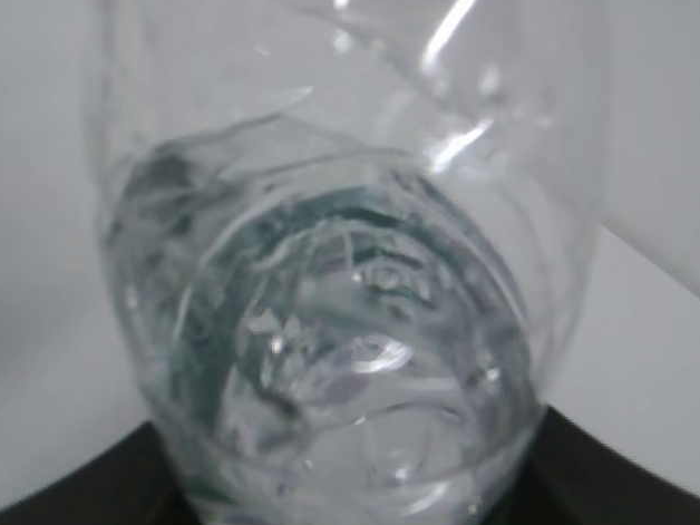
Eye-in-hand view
Pixel (x=405, y=56) is at a depth of 0.38 metres.
Seen from the camera, pixel (x=669, y=255) lies further off than pixel (x=341, y=50) by about 0.09 metres.
As the crow flies, pixel (x=48, y=428) to pixel (x=405, y=56) is 0.31 metres.
Relative to the camera, pixel (x=682, y=77) sits at a depth of 0.38 metres.
From the lens, pixel (x=681, y=327) is about 0.43 metres away.
Of pixel (x=48, y=428) and pixel (x=61, y=219), the shallower in depth is pixel (x=48, y=428).
